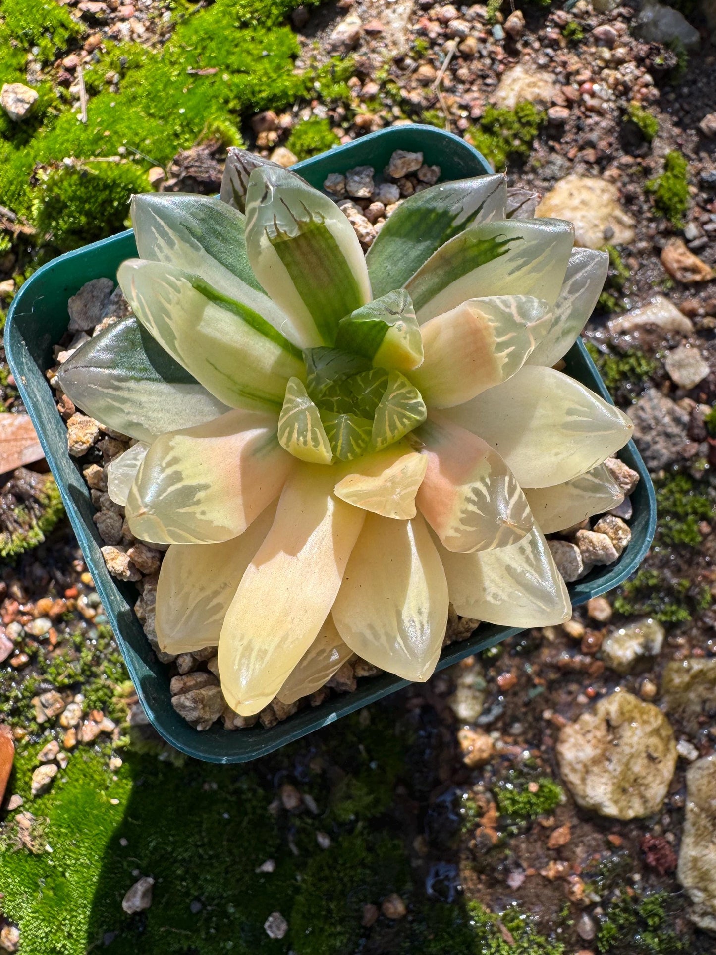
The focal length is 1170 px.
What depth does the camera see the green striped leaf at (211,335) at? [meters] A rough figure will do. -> 0.16m.
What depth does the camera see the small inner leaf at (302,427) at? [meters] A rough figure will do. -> 0.16m.
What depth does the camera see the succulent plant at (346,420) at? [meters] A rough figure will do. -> 0.17m.
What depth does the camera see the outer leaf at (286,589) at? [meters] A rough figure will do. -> 0.16m.
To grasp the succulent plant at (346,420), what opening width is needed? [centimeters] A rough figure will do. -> 8cm.
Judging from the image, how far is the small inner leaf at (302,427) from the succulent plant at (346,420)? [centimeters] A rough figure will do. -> 1cm.
